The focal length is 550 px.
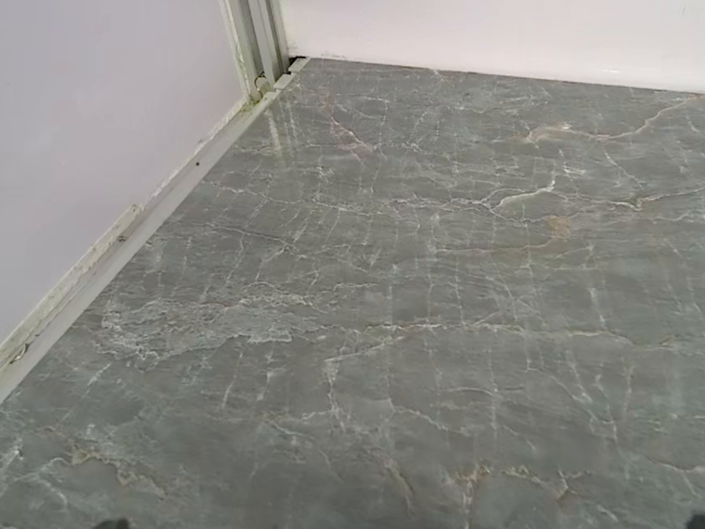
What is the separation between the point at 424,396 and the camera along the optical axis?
0.229 meters

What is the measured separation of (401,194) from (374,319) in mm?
90

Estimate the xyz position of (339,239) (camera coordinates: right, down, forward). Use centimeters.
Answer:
(-0.6, -1.3, 30.2)

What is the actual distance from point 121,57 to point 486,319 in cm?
28.9

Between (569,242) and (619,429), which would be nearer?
(619,429)

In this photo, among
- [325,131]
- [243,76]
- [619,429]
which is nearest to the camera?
[619,429]

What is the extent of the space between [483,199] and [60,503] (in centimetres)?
23.8

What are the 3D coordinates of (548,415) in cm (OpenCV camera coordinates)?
(7.9, 5.6, 21.6)

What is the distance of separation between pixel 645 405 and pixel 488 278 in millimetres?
87

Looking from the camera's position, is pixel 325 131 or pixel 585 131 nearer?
pixel 585 131

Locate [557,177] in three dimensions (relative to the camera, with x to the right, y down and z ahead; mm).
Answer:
(123, -49, 315)

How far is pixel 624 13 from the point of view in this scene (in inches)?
14.79

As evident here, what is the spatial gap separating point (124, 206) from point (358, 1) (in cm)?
23.9

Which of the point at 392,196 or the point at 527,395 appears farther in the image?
the point at 392,196

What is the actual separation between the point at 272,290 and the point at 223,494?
9.8cm

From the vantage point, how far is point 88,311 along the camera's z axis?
11.38 inches

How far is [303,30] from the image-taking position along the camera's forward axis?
0.482 metres

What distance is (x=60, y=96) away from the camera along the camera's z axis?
0.338 metres

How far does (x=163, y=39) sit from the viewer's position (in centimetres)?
40.2

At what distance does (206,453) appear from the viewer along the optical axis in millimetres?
226

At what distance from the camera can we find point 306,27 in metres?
0.480

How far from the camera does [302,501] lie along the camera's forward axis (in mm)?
207

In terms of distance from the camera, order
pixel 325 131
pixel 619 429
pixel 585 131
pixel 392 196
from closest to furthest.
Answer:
pixel 619 429
pixel 392 196
pixel 585 131
pixel 325 131
